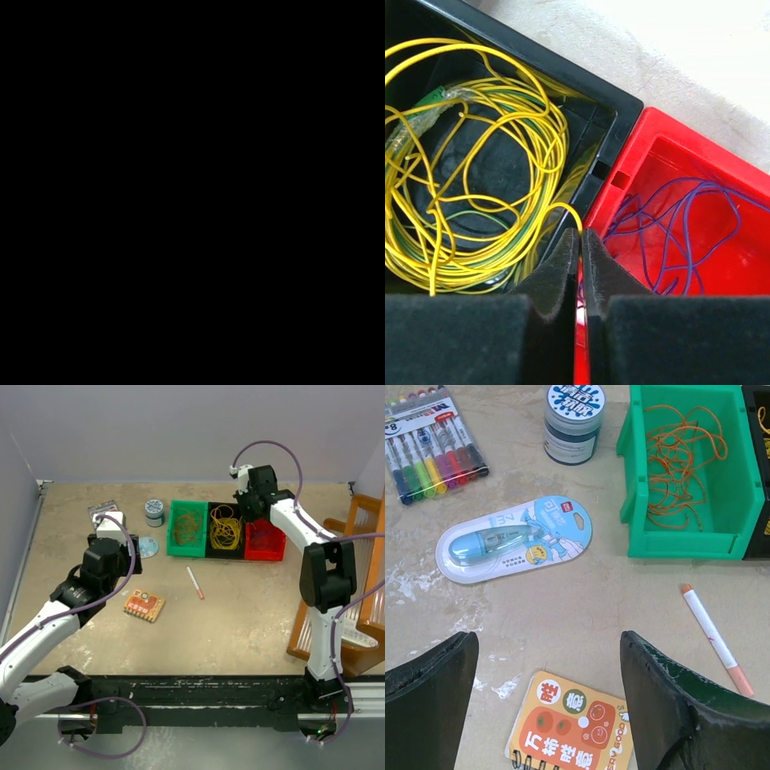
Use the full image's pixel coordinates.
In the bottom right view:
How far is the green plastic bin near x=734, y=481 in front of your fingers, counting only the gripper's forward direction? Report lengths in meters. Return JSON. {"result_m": 0.23}
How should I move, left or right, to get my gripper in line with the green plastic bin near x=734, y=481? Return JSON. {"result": "right"}
